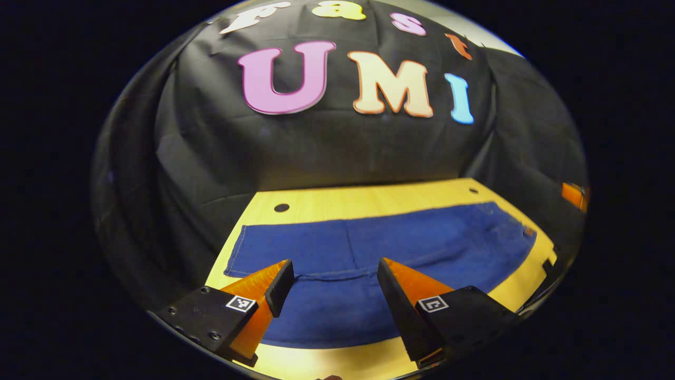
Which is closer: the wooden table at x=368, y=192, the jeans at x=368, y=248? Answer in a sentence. Measured from the camera, the closer of the wooden table at x=368, y=192 and the jeans at x=368, y=248 is the jeans.
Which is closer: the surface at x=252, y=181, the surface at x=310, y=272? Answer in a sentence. Measured from the camera, the closer of the surface at x=252, y=181 and the surface at x=310, y=272 is the surface at x=310, y=272.
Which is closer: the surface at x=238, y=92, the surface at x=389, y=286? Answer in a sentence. Measured from the camera, the closer of the surface at x=238, y=92 and the surface at x=389, y=286 is the surface at x=389, y=286.
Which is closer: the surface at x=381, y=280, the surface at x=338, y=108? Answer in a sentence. Measured from the camera, the closer of the surface at x=381, y=280 and the surface at x=338, y=108 is the surface at x=381, y=280.
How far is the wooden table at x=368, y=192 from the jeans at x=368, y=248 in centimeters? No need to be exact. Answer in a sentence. Going straight from the wooden table at x=368, y=192 to the jeans at x=368, y=248 covers 36 cm.
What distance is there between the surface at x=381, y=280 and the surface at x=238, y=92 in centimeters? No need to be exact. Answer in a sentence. The estimated distance from the surface at x=238, y=92 to the surface at x=381, y=280 is 71 cm.
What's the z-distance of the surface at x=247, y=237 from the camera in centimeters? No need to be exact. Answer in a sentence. Relative to the camera, the surface at x=247, y=237 sits at a depth of 40 cm.
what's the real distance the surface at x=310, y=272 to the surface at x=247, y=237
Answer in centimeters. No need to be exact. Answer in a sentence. Taking depth into account, the surface at x=310, y=272 and the surface at x=247, y=237 are 22 cm apart.
